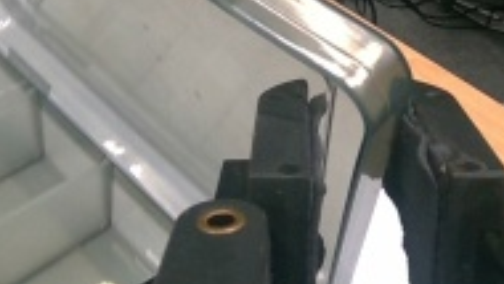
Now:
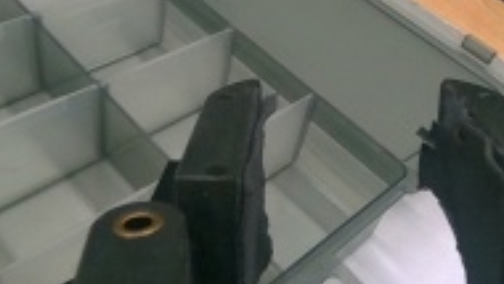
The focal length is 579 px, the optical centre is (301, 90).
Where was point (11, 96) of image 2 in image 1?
out of view
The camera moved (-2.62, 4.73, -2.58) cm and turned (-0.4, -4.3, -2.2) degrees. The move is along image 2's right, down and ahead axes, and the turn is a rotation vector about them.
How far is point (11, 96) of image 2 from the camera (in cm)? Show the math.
Same point in image 1: out of view, so can't triangulate
Depth by eye ≈ 24.3 cm
